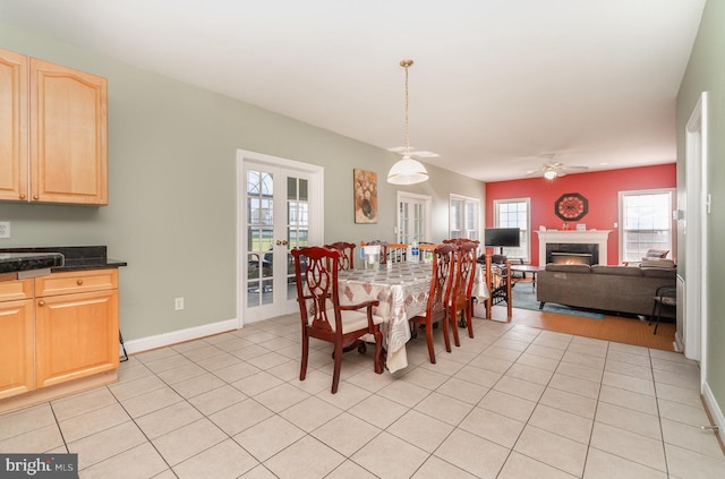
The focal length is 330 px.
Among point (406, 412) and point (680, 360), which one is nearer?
point (406, 412)

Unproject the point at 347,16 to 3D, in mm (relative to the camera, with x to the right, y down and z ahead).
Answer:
(-107, -1568, 2346)

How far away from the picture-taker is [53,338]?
7.16 feet

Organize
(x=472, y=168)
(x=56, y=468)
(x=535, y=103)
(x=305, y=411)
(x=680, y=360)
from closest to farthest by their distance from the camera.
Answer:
(x=56, y=468)
(x=305, y=411)
(x=680, y=360)
(x=535, y=103)
(x=472, y=168)

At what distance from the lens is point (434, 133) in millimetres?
5004

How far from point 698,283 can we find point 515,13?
101 inches

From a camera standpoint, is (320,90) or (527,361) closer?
(527,361)

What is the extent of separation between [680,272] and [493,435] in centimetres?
297

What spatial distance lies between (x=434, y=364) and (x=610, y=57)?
3037 millimetres

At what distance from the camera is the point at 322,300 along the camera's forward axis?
2.39m

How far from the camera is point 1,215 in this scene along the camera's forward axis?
7.95ft

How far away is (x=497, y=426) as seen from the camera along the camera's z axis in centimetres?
193

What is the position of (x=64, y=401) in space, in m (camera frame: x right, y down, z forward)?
(-1.97, 1.07, 2.20)

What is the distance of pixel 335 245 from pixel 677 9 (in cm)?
329

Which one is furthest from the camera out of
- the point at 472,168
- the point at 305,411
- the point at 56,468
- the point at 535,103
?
the point at 472,168

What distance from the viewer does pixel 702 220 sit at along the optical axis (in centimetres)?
220

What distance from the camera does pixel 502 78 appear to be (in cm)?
325

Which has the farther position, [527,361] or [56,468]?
[527,361]

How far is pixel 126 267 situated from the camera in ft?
9.75

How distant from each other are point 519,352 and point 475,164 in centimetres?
497

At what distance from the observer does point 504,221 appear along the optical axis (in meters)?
9.40

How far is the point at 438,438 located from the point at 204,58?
3.39 metres

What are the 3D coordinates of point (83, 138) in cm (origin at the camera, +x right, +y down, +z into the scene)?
(-207, -75, 247)
